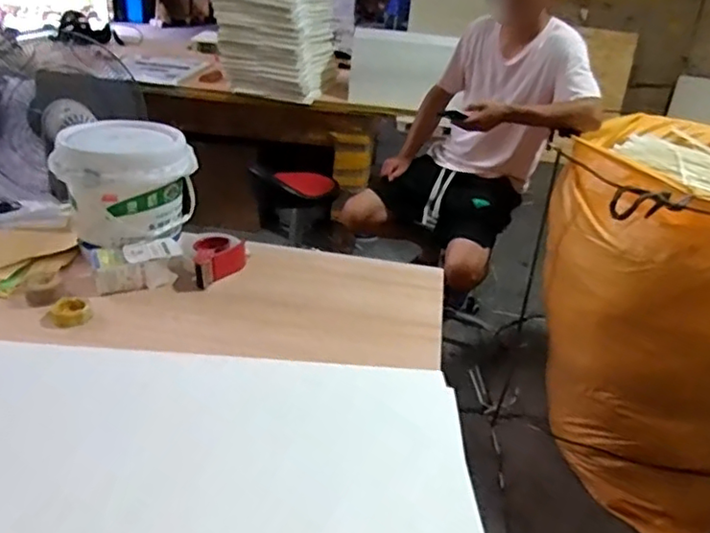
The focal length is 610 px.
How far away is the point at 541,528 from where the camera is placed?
175.5 centimetres

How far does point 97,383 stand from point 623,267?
1355mm

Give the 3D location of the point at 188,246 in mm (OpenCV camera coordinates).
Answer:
(-364, -43, 1340)

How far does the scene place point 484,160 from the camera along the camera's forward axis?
83.14 inches

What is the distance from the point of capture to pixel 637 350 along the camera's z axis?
5.207 ft

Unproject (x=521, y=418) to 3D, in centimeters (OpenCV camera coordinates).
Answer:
(57.5, 52.6, 211.5)

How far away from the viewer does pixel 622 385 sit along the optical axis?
5.395ft

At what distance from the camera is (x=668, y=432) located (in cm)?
168.9

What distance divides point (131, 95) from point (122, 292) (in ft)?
2.80

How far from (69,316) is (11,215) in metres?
0.45

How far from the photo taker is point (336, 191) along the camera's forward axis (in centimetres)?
263.7

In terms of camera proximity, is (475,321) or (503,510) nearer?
(503,510)

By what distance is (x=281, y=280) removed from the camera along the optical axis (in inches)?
49.91

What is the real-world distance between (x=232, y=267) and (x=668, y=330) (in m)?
1.08

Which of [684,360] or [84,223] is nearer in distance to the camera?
[84,223]

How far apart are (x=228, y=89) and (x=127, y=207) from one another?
163.6 cm

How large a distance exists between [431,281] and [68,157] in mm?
778

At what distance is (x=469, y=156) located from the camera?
211.3cm

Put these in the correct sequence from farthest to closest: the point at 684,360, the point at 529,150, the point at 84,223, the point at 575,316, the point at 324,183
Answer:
1. the point at 324,183
2. the point at 529,150
3. the point at 575,316
4. the point at 684,360
5. the point at 84,223

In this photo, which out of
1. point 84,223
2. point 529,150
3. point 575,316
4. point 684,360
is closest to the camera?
point 84,223

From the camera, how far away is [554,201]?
1824 mm

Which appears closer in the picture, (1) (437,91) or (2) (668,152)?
(2) (668,152)

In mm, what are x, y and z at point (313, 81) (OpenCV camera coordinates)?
(-184, -816, 2703)
